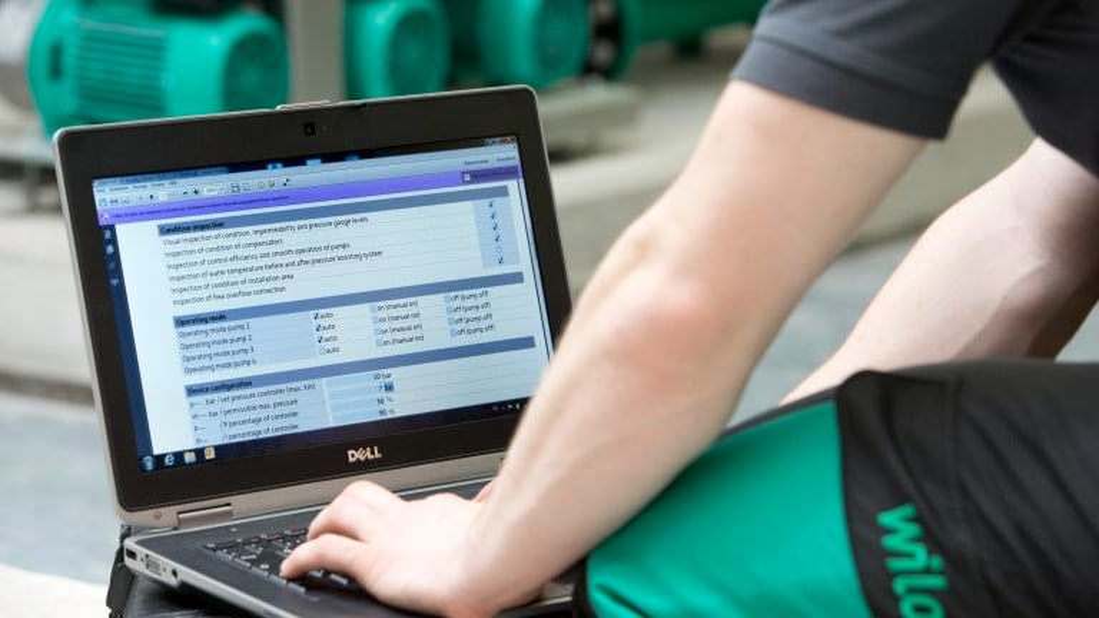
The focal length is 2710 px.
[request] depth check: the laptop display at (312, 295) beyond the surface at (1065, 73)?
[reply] Yes.
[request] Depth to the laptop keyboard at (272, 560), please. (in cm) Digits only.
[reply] 152.0
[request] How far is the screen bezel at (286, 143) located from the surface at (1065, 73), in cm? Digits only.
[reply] 54.7
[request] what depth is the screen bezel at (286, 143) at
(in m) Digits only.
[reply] 1.654
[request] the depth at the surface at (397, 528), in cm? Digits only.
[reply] 145.1
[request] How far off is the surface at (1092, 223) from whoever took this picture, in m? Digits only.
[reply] 1.528
